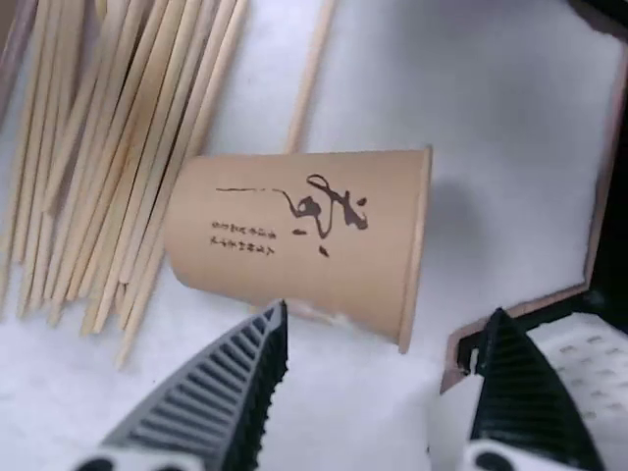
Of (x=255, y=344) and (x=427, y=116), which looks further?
(x=427, y=116)

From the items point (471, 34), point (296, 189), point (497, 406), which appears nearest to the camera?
point (497, 406)

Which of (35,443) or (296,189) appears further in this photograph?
(35,443)

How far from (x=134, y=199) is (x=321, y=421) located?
14.7 cm

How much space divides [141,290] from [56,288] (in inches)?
1.89

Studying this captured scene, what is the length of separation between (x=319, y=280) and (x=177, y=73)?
0.378 ft

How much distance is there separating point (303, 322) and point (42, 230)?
13.8 cm

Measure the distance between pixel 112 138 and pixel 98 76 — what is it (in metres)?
0.03

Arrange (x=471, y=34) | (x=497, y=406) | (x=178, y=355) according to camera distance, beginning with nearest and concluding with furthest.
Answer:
(x=497, y=406), (x=471, y=34), (x=178, y=355)

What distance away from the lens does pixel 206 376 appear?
0.10 meters

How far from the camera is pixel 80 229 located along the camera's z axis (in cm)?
22.1

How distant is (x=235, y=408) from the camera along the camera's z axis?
92mm

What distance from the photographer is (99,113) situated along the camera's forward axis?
0.20 meters

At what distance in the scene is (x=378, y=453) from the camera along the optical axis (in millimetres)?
237

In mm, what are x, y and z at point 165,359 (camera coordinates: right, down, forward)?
(-74, 69, 238)

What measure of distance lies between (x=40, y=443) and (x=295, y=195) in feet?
0.83

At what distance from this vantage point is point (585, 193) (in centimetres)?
18.2

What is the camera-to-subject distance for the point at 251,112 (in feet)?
0.63

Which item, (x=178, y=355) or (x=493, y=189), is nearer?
(x=493, y=189)

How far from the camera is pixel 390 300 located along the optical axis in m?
0.12

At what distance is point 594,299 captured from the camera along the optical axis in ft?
0.61

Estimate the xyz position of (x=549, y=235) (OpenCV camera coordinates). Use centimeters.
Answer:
(10.3, 0.2, 18.9)

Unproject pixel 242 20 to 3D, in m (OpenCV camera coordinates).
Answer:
(-0.025, -0.085, 0.181)
